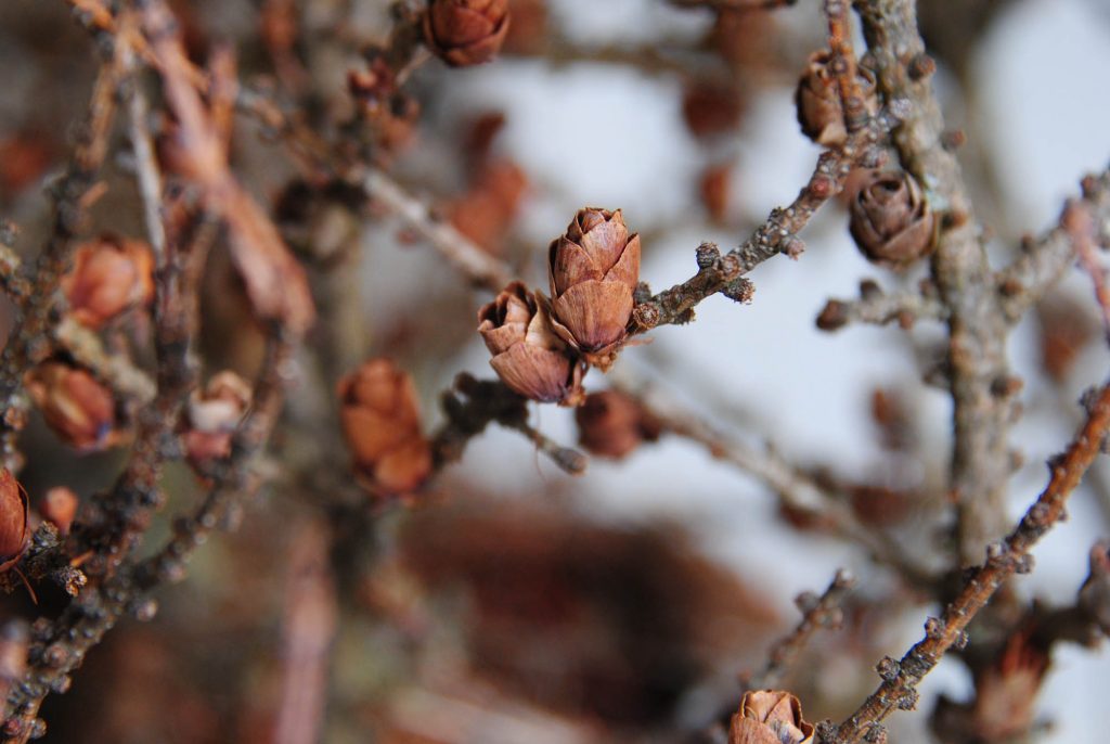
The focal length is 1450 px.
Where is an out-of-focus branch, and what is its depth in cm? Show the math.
Location: (781, 482)
Edges: (628, 388), (931, 579)
Size in the image = sqrt((931 - 628)^2 + (579 - 388)^2) = 358 px
True size ≈ 4.9 cm
Depth = focal length * true size / size in the image = 1450 * 4.9 / 358 = 19.8 cm
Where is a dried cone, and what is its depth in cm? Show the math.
Location: (594, 282)
Edges: (591, 362), (597, 209)
Size in the image = sqrt((597 - 591)^2 + (362 - 209)^2) = 153 px
True size ≈ 1.5 cm
Depth = focal length * true size / size in the image = 1450 * 1.5 / 153 = 14.2 cm
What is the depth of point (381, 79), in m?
0.18
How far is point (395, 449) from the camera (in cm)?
18.0
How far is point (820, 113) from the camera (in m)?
0.16
